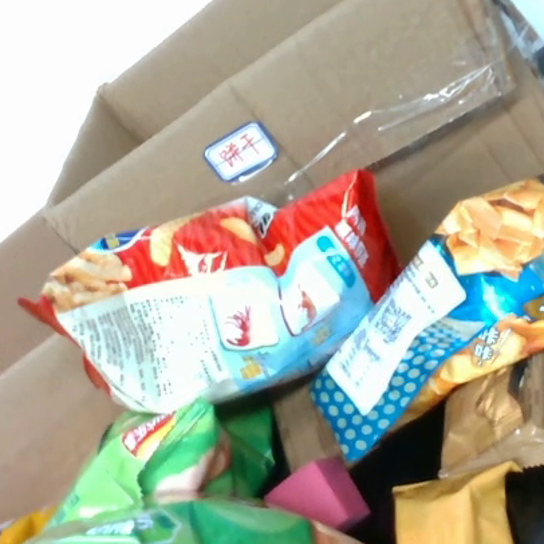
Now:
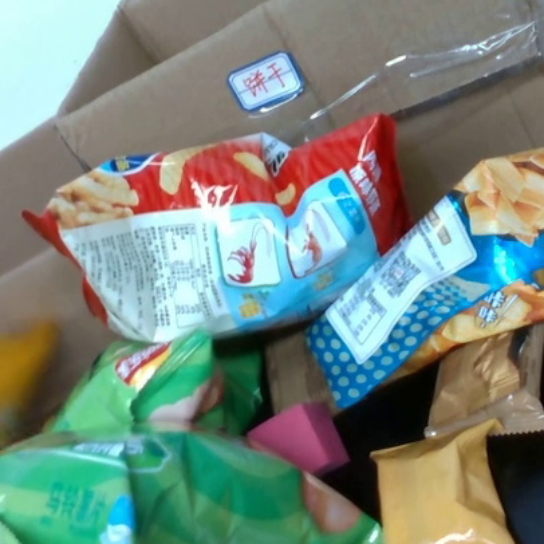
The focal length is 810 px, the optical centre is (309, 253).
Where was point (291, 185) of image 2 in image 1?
[279, 246]
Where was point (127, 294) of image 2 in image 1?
[129, 367]
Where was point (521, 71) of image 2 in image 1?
[485, 112]
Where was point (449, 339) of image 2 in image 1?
[448, 381]
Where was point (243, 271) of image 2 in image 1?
[240, 334]
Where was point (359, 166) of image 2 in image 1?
[344, 222]
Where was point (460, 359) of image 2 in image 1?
[462, 400]
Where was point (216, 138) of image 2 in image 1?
[201, 208]
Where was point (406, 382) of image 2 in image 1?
[414, 427]
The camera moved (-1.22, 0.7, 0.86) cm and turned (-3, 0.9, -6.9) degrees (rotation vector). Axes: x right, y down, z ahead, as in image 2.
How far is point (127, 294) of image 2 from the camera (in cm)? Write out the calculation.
In image 1: (129, 367)
Lens distortion: small
With the camera's turn undone = (129, 367) rotated by (3, -0.9, 6.9) degrees = (107, 301)
Disparity in x = 107 − 127 = -20 px
Pixels from centre = 107 − 309 = -202 px
Depth = (focal length × move right − pixels from centre × move ahead) / disparity = (810 × (-1.22) − (-202) × 0.86) / (-20) = (-988.2 − (-173.72)) / (-20) = -814.48 / (-20) = 40.7 cm
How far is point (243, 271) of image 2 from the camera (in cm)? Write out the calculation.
In image 1: (240, 334)
Lens distortion: small
With the camera's turn undone = (240, 334) rotated by (3, -0.9, 6.9) degrees = (221, 282)
Disparity in x = 221 − 243 = -22 px
Pixels from centre = 221 − 309 = -88 px
Depth = (focal length × move right − pixels from centre × move ahead) / disparity = (810 × (-1.22) − (-88) × 0.86) / (-22) = (-988.2 − (-75.68)) / (-22) = -912.52 / (-22) = 41.5 cm
